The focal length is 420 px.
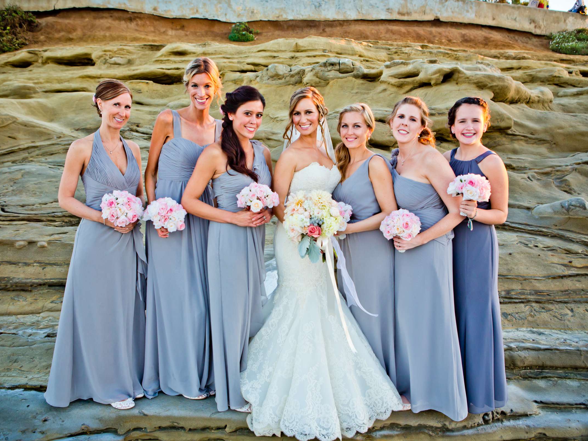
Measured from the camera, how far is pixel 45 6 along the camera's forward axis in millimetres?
17134

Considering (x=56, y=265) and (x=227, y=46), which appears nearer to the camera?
(x=56, y=265)

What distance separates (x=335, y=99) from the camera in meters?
10.6

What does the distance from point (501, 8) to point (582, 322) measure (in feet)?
69.6

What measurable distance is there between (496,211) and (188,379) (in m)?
3.01

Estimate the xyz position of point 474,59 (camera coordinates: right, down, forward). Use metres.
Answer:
(5.75, -5.14, 13.39)

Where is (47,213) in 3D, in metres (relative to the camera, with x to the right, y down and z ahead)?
(-4.18, -0.12, 7.14)

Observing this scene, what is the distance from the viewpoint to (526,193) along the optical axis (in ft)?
26.0

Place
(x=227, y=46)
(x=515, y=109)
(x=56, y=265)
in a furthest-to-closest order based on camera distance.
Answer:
1. (x=227, y=46)
2. (x=515, y=109)
3. (x=56, y=265)

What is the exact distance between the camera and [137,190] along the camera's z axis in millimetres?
3870

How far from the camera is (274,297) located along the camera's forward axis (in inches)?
153

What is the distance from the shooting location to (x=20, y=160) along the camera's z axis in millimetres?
8911

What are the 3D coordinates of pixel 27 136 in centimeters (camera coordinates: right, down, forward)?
(-603, -190, 952)

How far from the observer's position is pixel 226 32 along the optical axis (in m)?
19.0

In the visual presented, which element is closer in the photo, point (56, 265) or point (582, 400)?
point (582, 400)

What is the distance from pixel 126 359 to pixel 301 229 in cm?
193

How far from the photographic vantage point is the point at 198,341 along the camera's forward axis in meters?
3.70

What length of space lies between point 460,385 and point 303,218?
192cm

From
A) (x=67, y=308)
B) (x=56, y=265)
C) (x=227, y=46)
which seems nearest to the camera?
(x=67, y=308)

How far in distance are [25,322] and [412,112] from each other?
4993 mm

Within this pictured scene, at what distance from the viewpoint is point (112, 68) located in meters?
12.9

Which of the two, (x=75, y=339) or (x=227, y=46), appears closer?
(x=75, y=339)

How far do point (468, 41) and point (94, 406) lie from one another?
2192 cm
